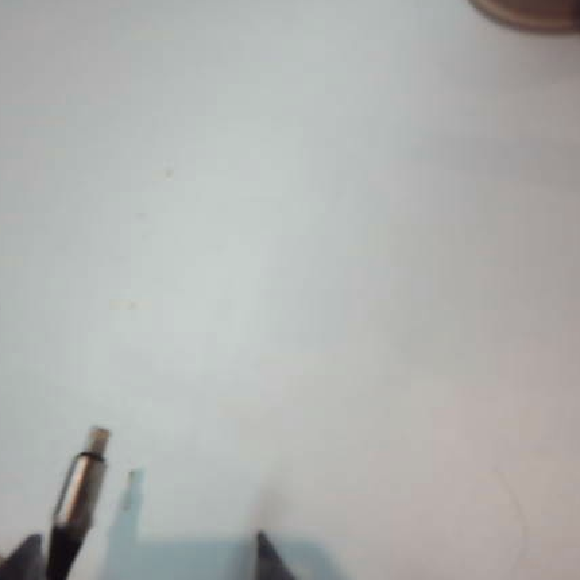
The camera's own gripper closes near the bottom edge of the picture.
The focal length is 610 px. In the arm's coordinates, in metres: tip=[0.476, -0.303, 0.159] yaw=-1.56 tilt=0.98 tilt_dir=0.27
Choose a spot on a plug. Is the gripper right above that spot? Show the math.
Plug: at (89, 470)
Where the gripper would land: (301, 579)
Gap right in the image: about -0.036 m
Gap up in the image: about 0.021 m
Image right, in the arm's axes = (cos(yaw), sin(yaw)) = (cos(-1.56), sin(-1.56)) = (0.011, -1.000)
Image up, in the arm's axes = (-sin(yaw), cos(yaw)) = (1.000, 0.011)
Move = gap right * image right + gap up * image up = -0.036 * (0.011, -1.000) + 0.021 * (1.000, 0.011) = (0.021, 0.036) m
Target = tip + move = (0.476, -0.303) + (0.021, 0.036) = (0.497, -0.267) m
Distance to move = sqrt(0.021^2 + 0.036^2) = 0.042 m
Lined up (within 0.02 m)? 0.042 >= 0.02, so no
